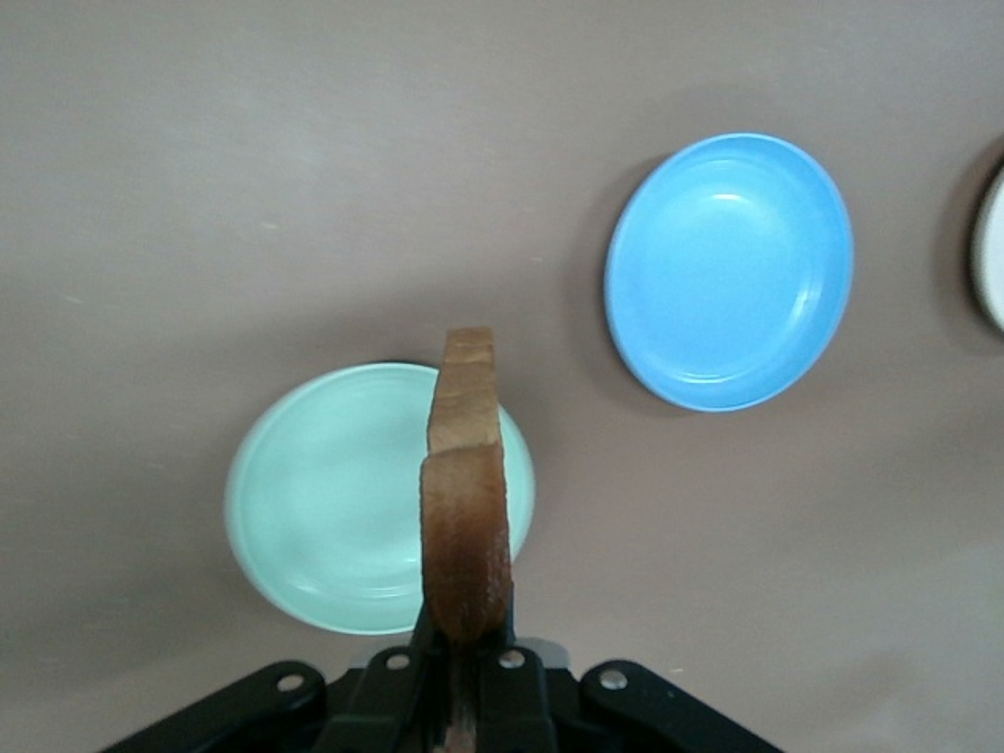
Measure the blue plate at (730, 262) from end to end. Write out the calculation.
Actual size: about 19.8 cm
Endpoints: (729, 135), (729, 410)
Apparent size = 410 - 135 = 275 px
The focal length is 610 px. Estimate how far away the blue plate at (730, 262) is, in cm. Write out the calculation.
Distance from the camera = focal length * actual size / apparent size = 610 * 19.8 / 275 = 43.9 cm
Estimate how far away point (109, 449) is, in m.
0.385
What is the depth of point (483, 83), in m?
0.387
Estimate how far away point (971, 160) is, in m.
0.492
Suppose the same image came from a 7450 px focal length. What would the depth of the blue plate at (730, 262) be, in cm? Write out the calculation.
Distance from the camera = focal length * actual size / apparent size = 7450 * 19.8 / 275 = 536.4 cm
